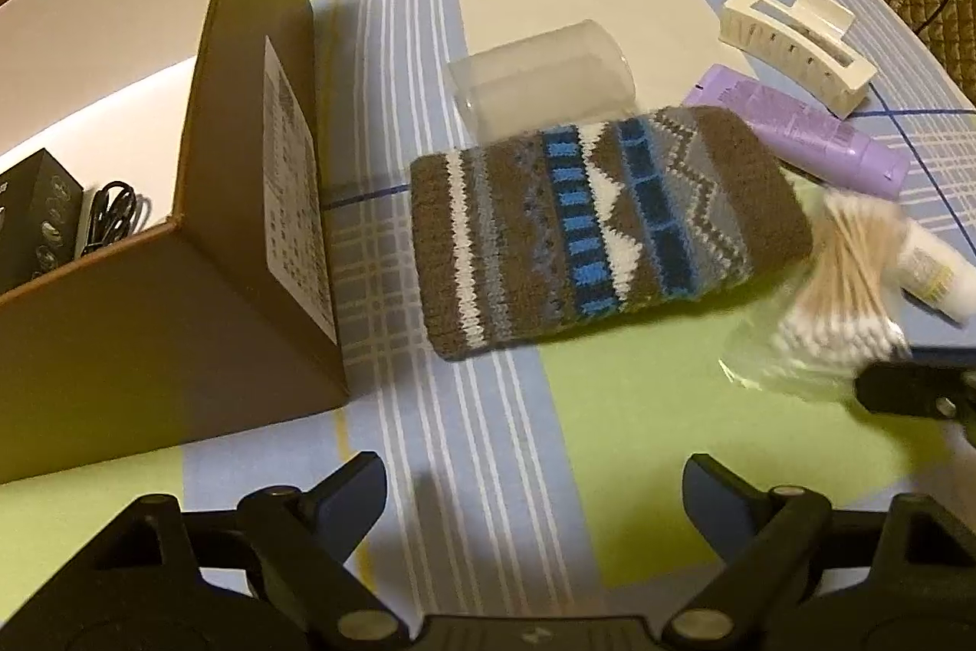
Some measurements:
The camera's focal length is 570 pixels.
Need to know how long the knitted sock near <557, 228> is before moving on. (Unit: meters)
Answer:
0.135
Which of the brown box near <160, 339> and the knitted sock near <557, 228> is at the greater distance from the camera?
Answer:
knitted sock
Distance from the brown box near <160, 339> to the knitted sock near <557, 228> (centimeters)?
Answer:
13.4
